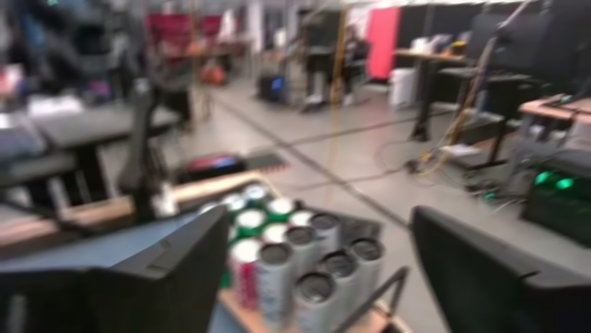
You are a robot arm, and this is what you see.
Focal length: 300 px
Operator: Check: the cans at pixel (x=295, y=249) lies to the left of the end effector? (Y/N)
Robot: Y
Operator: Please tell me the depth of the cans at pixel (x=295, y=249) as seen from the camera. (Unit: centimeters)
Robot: Around 49 centimeters
